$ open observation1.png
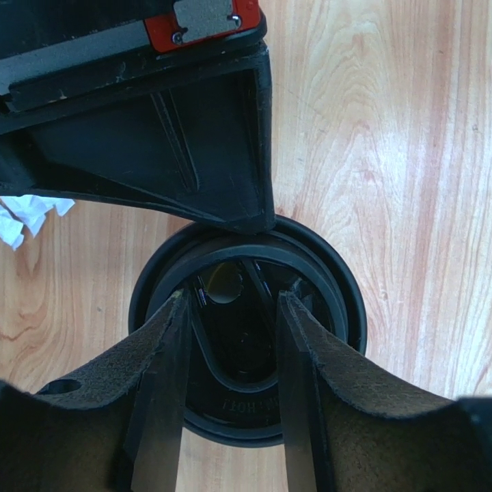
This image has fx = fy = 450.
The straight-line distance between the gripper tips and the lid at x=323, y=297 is 3 centimeters.
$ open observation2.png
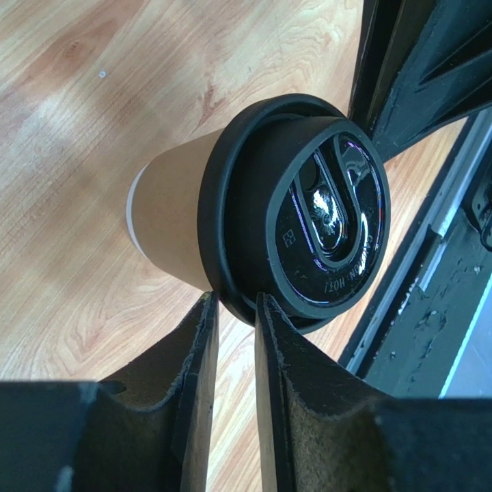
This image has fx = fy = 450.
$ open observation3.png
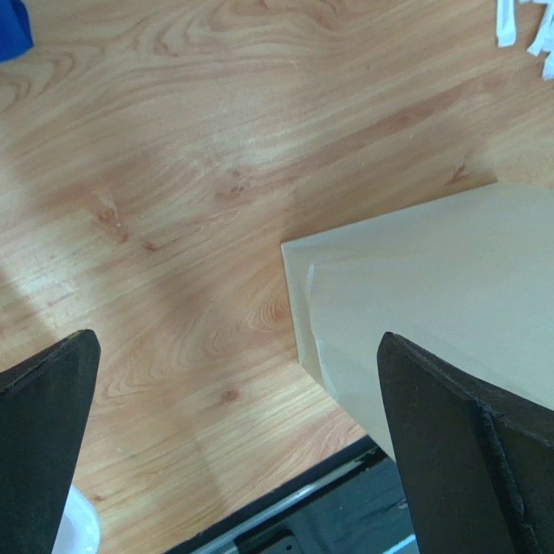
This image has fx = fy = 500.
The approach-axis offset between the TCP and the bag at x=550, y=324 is 5 centimeters.
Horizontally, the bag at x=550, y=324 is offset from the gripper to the right.
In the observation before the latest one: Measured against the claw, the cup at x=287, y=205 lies right.
